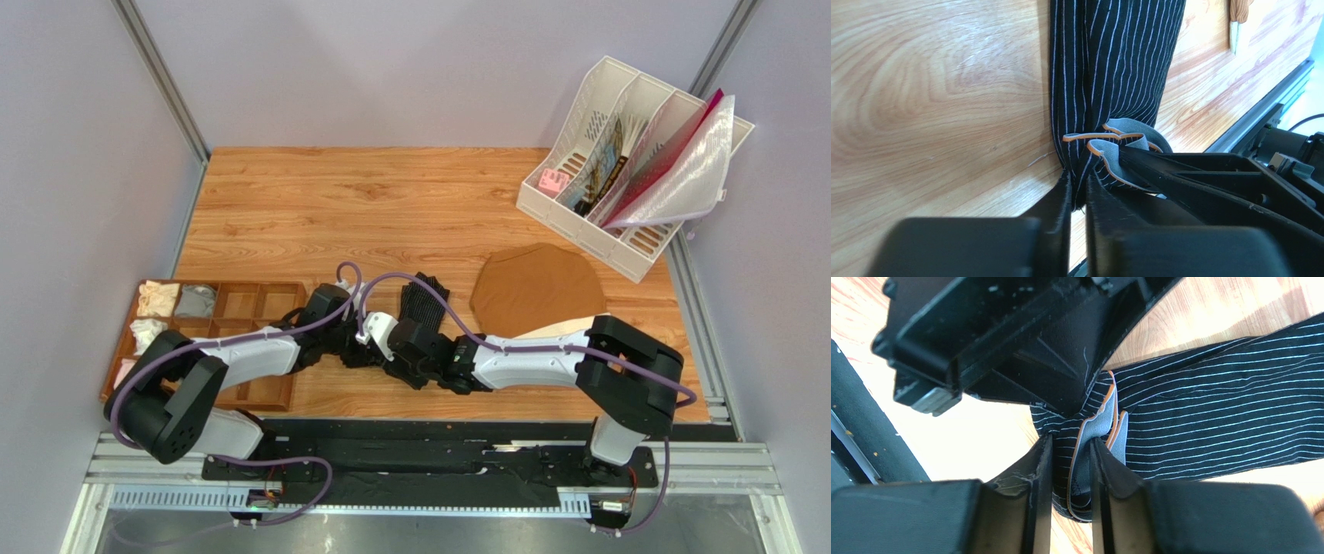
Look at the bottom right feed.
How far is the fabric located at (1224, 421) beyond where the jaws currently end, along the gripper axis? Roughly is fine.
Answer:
2 cm.
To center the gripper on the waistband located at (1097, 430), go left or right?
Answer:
Right.
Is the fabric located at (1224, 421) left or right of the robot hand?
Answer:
Right.
